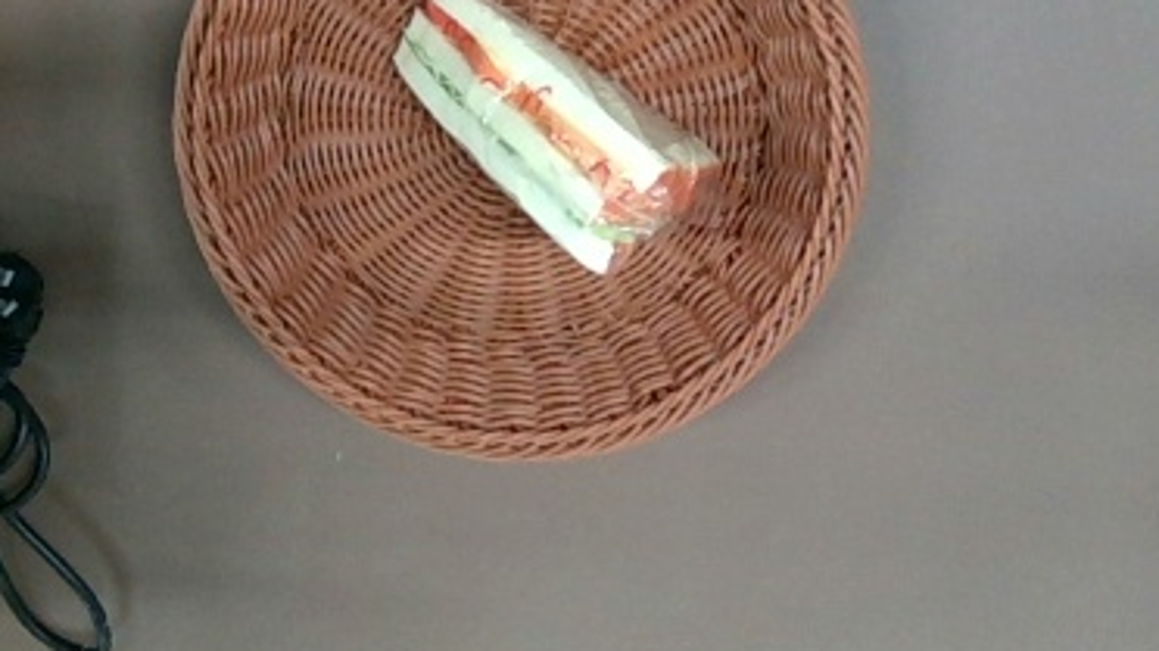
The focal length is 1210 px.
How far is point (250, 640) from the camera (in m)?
0.654
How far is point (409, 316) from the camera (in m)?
0.576
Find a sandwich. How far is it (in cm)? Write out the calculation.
Pixel: (553, 119)
Edges: (495, 179), (576, 61)
Size in the image = √((576 - 495)² + (179 - 61)²) = 143 px
Actual size ≈ 5.6 cm
Depth = focal length · actual size / size in the image = 1210 · 5.6 / 143 = 47.4 cm
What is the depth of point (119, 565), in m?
0.646
